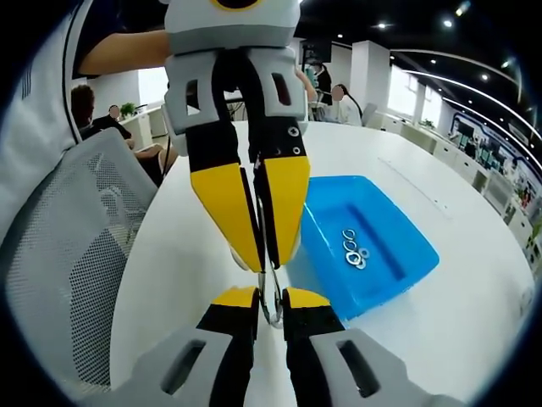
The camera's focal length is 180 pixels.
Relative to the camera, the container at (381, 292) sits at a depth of 10.4 cm.
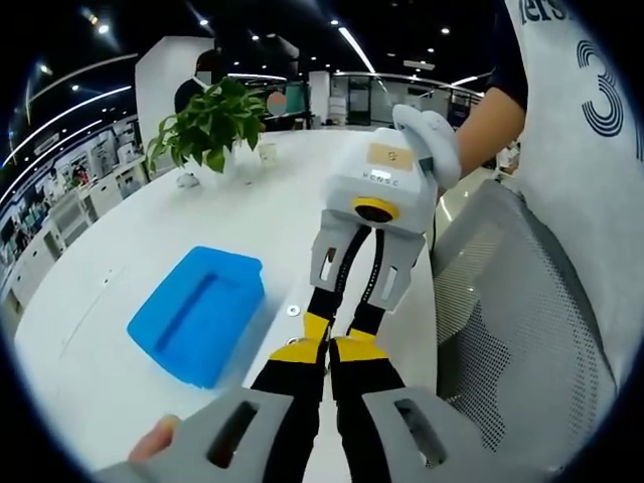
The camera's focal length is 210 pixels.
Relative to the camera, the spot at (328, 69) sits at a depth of 489.9 cm.
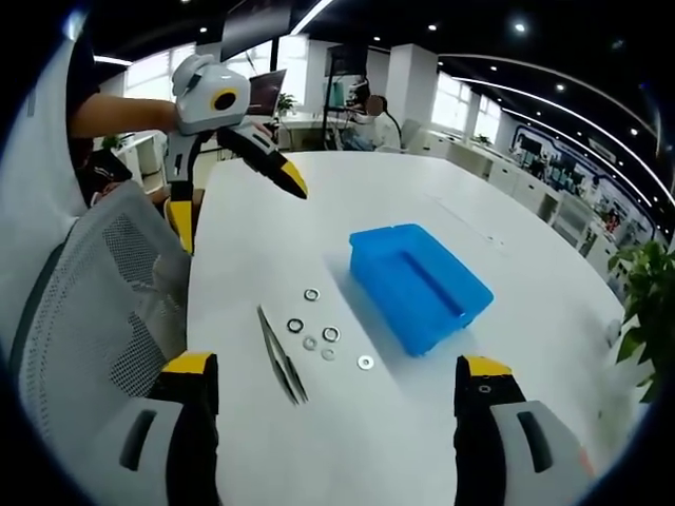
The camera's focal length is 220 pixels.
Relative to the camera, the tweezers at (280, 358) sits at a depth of 20.0 cm.
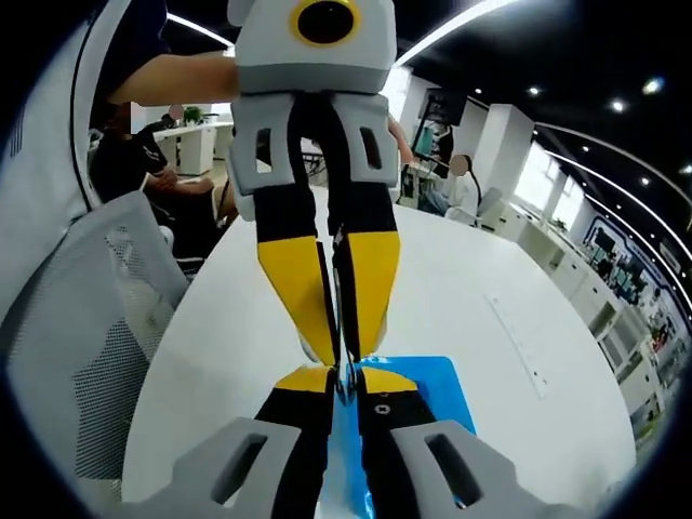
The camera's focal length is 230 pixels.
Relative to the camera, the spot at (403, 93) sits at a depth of 325.3 cm.
